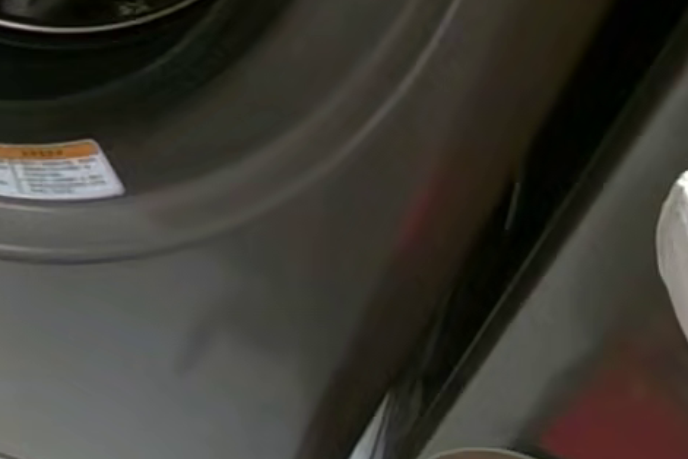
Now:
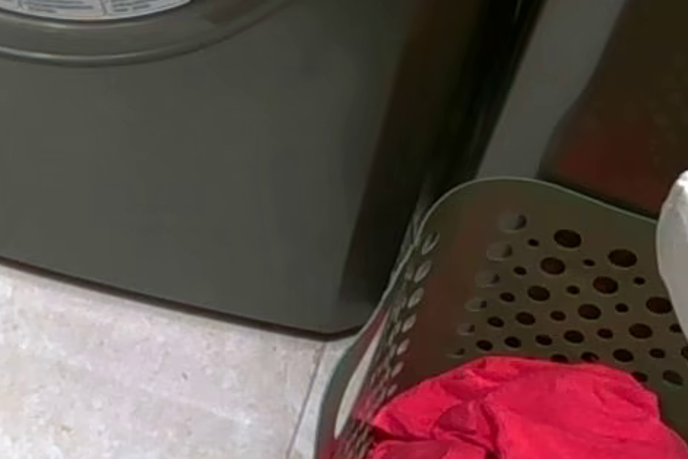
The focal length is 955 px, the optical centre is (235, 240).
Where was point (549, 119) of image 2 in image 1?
[542, 386]
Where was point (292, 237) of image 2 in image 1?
[229, 442]
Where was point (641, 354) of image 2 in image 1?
out of view
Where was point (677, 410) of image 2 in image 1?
out of view
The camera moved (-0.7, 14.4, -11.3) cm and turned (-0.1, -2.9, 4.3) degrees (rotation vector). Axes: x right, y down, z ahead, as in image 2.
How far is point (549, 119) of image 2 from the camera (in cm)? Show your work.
Same point in image 1: (542, 386)
Lens distortion: small
Corrected for the turn = (542, 386) rotated by (0.1, 2.9, -4.3) degrees = (606, 361)
Shift in y = 361 - 119 = 242 px
Pixels from centre = 361 - 240 = 121 px
Depth = (focal length * move down - pixels from centre * move ahead) / shift = (955 * 14.4 - 121 * (-11.3)) / 242 = (13752 - (-1367.3)) / 242 = 15119.3 / 242 = 62.5 cm
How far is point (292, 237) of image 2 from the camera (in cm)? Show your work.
Same point in image 1: (229, 442)
Lens distortion: small
Corrected for the turn = (229, 442) rotated by (0.1, 2.9, -4.3) degrees = (292, 439)
Shift in y = 439 - 237 = 202 px
Pixels from centre = 439 - 240 = 199 px
Depth = (focal length * move down - pixels from centre * move ahead) / shift = (955 * 14.4 - 199 * (-11.3)) / 202 = (13752 - (-2248.7)) / 202 = 16000.7 / 202 = 79.2 cm
